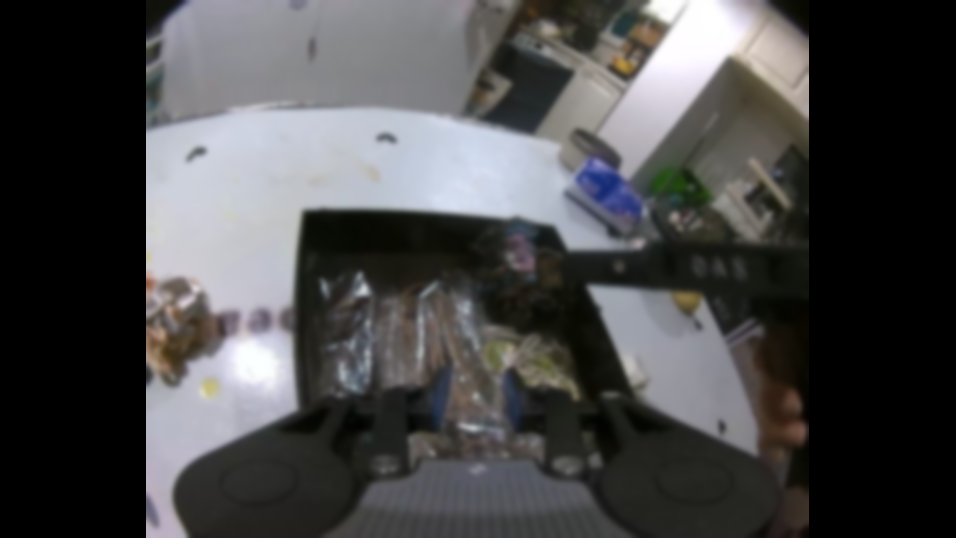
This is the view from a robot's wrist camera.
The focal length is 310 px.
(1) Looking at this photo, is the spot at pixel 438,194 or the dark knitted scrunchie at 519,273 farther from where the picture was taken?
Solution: I'd go with the spot at pixel 438,194.
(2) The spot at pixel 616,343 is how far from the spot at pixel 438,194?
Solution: Roughly 254 mm in a straight line.
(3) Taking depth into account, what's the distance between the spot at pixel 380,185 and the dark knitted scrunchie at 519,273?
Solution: Roughly 187 mm.
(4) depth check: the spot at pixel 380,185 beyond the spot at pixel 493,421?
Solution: Yes
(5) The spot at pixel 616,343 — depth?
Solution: Approximately 309 mm.
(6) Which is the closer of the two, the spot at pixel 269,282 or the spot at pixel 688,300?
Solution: The spot at pixel 269,282.
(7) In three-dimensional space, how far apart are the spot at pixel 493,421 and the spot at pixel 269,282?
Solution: I'd say 193 mm.
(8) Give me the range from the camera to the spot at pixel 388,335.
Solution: The depth is 206 mm.
